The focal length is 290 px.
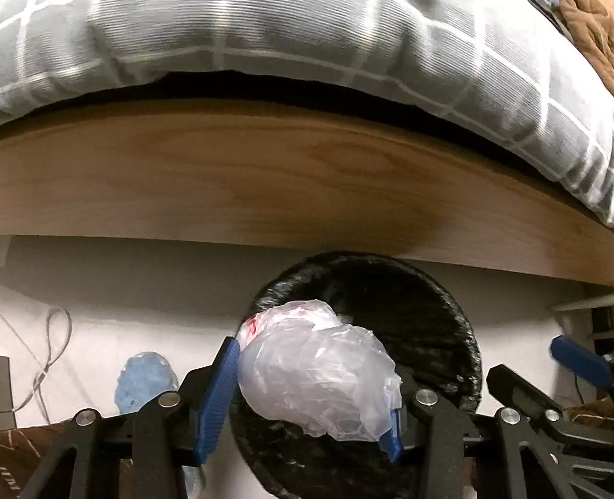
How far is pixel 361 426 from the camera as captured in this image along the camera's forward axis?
2.90 inches

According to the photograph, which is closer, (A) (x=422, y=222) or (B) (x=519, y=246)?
(A) (x=422, y=222)

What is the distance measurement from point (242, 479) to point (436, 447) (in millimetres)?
505

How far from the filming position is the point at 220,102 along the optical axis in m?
0.130

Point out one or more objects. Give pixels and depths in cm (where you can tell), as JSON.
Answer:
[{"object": "grey checked quilt", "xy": [252, 23], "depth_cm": 7.2}, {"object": "black liner", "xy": [442, 324], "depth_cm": 31.6}, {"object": "blue slipper", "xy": [142, 381], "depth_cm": 38.3}, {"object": "crumpled clear plastic bag", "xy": [318, 371]}]

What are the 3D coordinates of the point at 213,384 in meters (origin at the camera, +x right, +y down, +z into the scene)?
(-0.029, 0.041, 0.080)

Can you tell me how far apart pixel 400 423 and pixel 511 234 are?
265 mm

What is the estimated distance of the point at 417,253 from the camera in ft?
1.005

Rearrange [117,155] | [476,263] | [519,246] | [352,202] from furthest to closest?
1. [476,263]
2. [519,246]
3. [352,202]
4. [117,155]

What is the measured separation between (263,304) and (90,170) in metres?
0.184

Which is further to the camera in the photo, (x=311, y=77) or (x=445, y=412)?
(x=311, y=77)

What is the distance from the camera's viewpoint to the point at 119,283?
1.539 ft

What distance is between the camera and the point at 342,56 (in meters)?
0.087

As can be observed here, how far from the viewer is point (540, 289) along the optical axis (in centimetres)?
68.7

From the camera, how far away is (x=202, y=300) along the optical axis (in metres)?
0.491

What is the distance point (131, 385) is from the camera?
1.242 feet

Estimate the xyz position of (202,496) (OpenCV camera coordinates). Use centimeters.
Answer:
(-18.2, 43.2, 35.6)

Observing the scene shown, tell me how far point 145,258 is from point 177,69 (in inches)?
19.31
